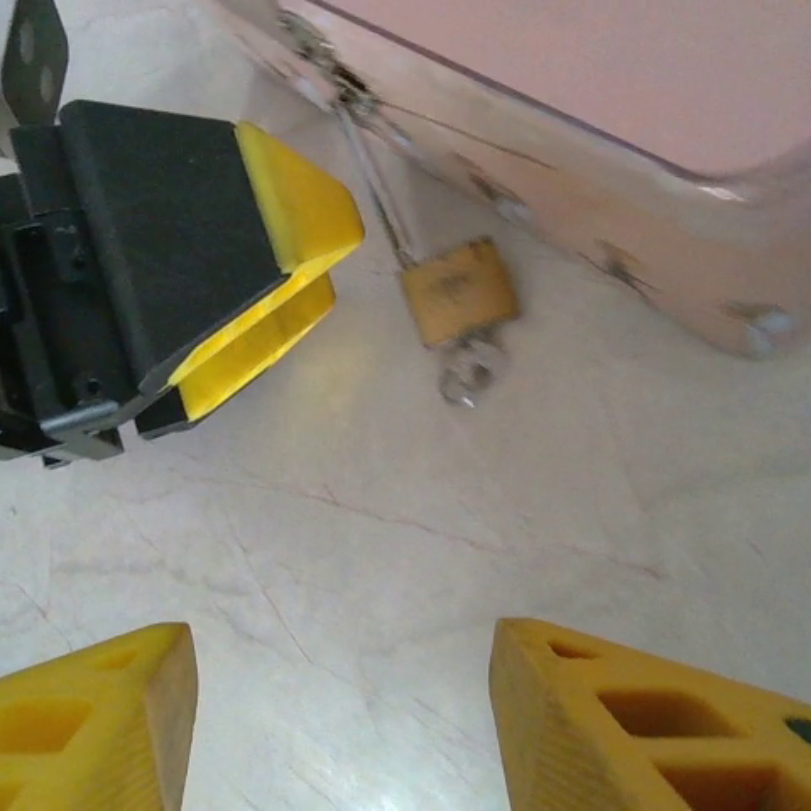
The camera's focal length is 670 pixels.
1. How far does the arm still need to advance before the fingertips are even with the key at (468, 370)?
0.122 meters
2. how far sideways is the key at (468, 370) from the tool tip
0.041 meters right
